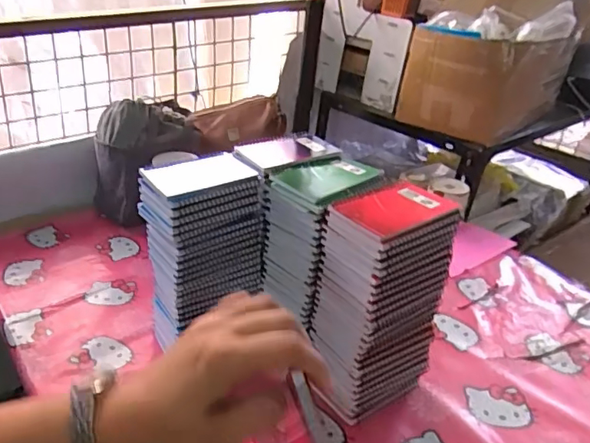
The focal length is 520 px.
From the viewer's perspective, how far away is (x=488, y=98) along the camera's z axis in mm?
1099

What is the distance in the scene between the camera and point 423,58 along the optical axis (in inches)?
45.95

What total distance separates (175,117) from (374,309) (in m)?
0.632

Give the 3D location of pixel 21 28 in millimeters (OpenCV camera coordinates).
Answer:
(-492, -348, 868)

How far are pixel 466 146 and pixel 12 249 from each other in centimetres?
93.6

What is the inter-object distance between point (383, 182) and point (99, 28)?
667 mm

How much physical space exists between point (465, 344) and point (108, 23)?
86.9cm

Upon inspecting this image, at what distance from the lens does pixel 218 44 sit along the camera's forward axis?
47.69 inches

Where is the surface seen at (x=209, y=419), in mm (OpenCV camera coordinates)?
(-47, 107, 283)

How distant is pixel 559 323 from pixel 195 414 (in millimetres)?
805

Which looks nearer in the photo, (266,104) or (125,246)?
(125,246)

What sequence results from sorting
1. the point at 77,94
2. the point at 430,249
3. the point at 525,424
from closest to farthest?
the point at 430,249 → the point at 525,424 → the point at 77,94

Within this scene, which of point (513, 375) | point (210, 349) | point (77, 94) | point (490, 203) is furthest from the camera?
point (490, 203)

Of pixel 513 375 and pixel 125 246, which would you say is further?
pixel 125 246

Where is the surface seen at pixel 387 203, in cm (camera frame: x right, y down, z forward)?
(10.4, -2.2, 63.3)

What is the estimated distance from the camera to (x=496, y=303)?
96.8 centimetres

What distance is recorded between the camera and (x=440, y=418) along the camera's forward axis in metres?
0.732

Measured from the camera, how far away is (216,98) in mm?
1304

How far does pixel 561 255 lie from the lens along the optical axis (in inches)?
62.85

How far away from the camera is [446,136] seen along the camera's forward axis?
1178 mm

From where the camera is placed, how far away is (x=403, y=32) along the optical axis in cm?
122.9

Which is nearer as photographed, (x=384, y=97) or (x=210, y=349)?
(x=210, y=349)

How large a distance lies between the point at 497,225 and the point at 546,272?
242mm
